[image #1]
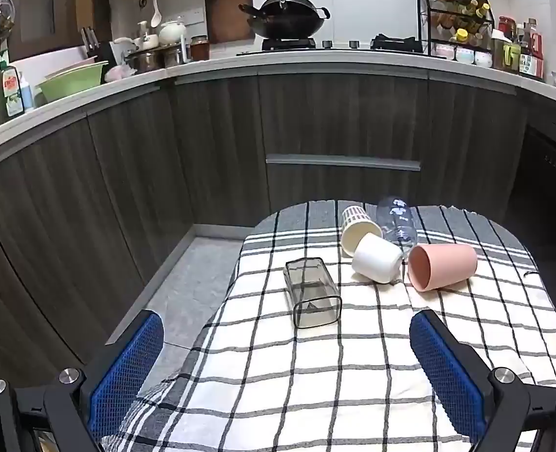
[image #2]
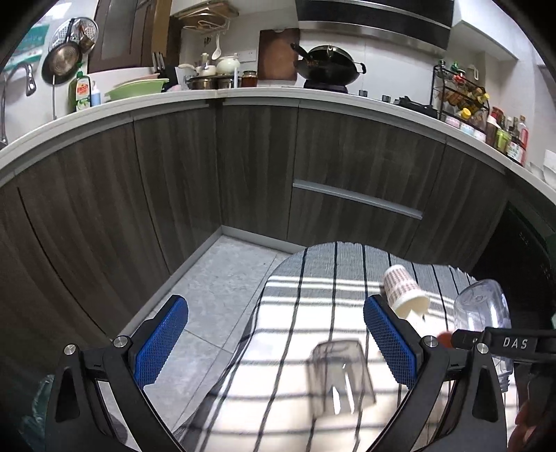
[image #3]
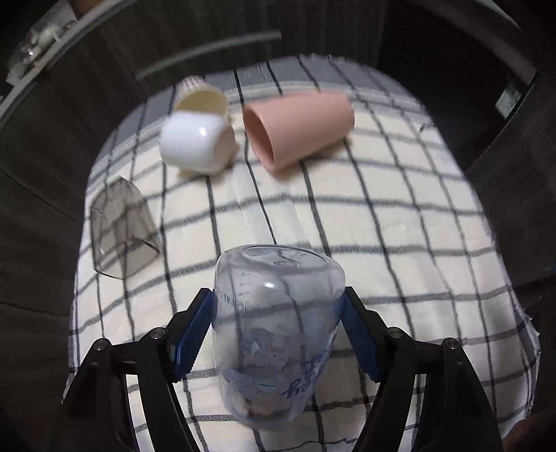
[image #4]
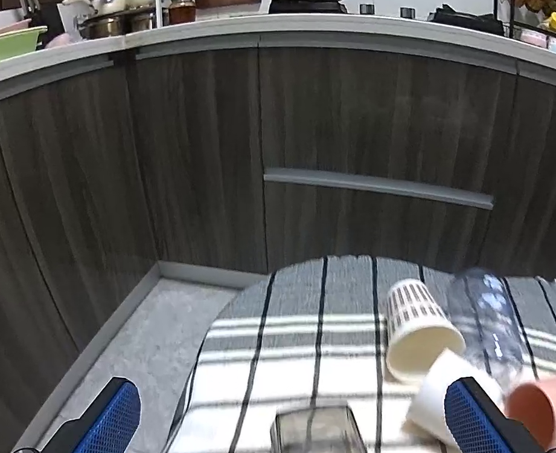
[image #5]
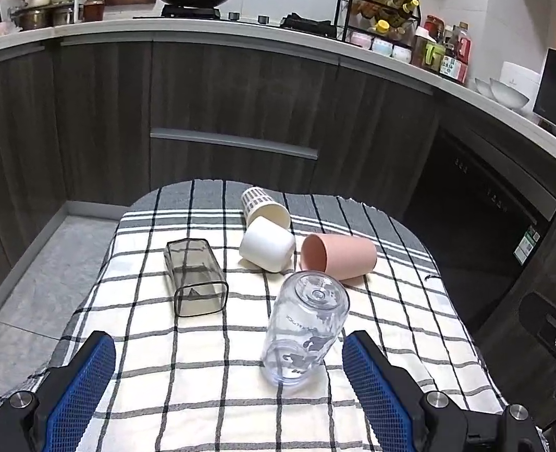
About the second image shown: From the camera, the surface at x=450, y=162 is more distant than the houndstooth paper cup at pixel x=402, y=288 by 29.1 cm.
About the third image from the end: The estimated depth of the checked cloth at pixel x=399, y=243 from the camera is 18.3 cm.
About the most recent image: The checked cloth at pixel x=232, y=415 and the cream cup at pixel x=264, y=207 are 30.3 cm apart.
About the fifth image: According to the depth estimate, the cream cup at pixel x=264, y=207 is 48.9 cm from the camera.
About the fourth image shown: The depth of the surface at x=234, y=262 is 110.3 cm.
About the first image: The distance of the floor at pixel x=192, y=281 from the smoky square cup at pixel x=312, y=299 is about 91.3 cm.
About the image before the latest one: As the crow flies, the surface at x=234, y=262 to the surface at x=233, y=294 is 12.4 cm.
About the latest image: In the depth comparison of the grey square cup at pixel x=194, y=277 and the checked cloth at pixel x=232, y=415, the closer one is the checked cloth.
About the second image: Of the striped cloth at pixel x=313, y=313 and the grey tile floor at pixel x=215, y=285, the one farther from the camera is the grey tile floor.
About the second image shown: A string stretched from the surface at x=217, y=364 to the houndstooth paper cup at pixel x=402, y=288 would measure 66.8 cm.
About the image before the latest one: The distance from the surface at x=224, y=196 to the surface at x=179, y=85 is 32.3 cm.
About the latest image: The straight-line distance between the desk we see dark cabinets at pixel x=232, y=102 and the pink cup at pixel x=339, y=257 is 72.1 cm.
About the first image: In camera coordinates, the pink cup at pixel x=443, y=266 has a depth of 38.9 cm.
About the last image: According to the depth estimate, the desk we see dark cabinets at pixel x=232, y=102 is 96.8 cm from the camera.
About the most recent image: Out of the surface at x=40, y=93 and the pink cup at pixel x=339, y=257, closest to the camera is the pink cup at pixel x=339, y=257.
